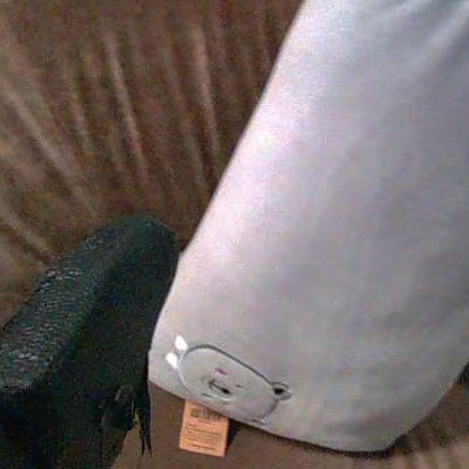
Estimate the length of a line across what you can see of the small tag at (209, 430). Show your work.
Actual size ~ 4.5 cm
Edge pixels: (180, 424), (227, 434)
Apparent size = sqrt((227 - 180)**2 + (434 - 424)**2) = 48 px
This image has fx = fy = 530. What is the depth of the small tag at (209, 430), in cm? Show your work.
Depth = focal length * actual size / apparent size = 530 * 4.5 / 48 = 49.7 cm
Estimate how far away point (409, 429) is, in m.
0.451
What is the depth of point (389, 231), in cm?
36.9
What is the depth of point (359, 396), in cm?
42.3
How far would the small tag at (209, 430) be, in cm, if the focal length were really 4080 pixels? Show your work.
Depth = focal length * actual size / apparent size = 4080 * 4.5 / 48 = 382.5 cm
